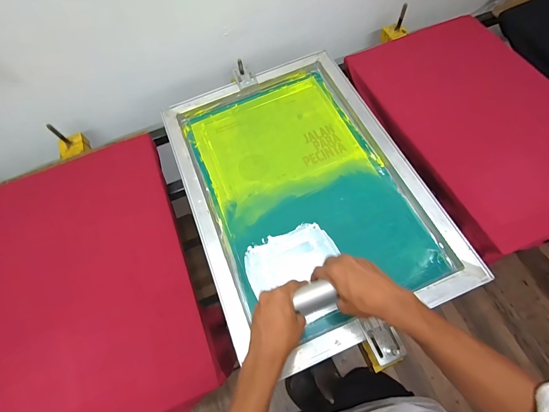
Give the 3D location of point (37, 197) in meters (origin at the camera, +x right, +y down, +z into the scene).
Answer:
(-0.547, -0.019, 0.664)

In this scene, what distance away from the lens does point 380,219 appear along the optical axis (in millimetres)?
600

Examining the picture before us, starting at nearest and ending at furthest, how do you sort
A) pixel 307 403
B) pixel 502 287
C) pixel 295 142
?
pixel 295 142, pixel 307 403, pixel 502 287

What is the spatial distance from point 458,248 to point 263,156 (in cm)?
44.6

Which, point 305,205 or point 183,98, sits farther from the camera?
point 183,98

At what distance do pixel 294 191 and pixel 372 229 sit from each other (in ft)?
0.597

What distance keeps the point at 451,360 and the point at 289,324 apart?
18.9 cm

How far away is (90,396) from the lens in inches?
19.85

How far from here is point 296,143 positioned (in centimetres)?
69.1

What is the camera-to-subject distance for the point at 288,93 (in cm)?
75.5

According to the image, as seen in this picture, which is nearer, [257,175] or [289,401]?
[257,175]

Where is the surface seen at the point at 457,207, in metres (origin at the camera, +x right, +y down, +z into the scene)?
(0.392, 0.002, 0.615)

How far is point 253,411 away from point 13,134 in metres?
1.290

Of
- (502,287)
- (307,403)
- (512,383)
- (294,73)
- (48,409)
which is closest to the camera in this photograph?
(512,383)

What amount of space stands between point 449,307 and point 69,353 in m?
1.403

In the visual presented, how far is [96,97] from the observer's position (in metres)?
0.842

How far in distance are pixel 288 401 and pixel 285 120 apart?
1130mm

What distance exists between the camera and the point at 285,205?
627 millimetres

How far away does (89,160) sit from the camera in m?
0.708

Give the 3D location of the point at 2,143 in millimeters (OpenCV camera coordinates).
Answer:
(-1007, -230, 1063)

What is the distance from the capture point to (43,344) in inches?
20.41

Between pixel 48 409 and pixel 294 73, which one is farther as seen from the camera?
pixel 294 73

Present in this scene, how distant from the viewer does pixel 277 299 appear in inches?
15.64
